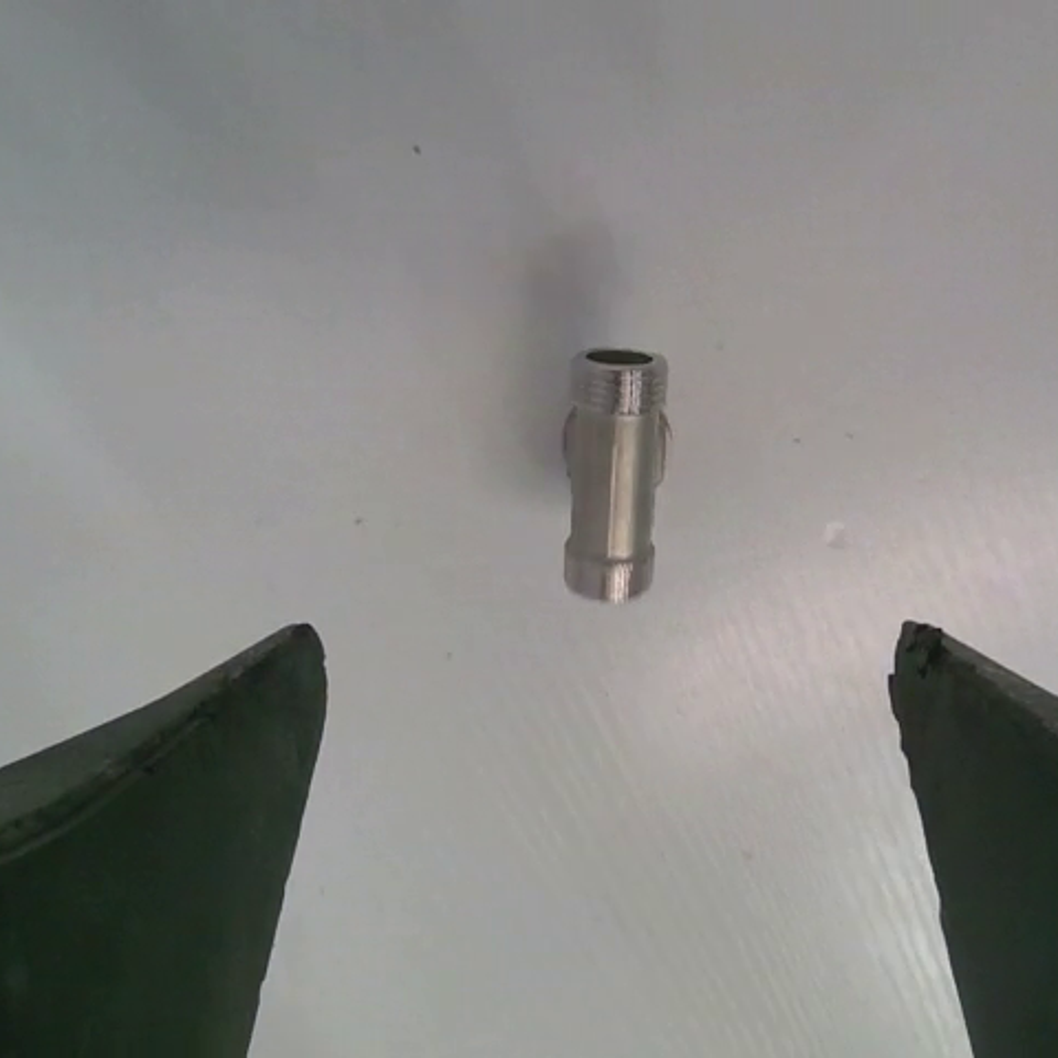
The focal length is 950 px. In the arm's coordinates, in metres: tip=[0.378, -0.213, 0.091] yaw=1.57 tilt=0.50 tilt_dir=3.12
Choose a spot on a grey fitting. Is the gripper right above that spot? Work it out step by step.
Grey fitting: pixel (618, 430)
Going straight down, the gripper lands at: (610, 506)
Error right in the picture ≈ 0.002 m
Error up in the picture ≈ 0.017 m
Picture right, in the arm's axes = (cos(yaw), sin(yaw)) = (cos(1.57), sin(1.57)) = (0.001, 1.000)
Picture up, in the arm's axes = (-sin(yaw), cos(yaw)) = (-1.000, 0.001)
Move = error right · picture right + error up · picture up = 0.002 · (0.001, 1.000) + 0.017 · (-1.000, 0.001) = (-0.017, 0.002) m
New position = tip + move = (0.378, -0.213) + (-0.017, 0.002) = (0.361, -0.211) m
Distance to move = √((-0.017)² + 0.002²) = 0.017 m
Lined up (within 0.02 m)? 0.017 < 0.02, so yes
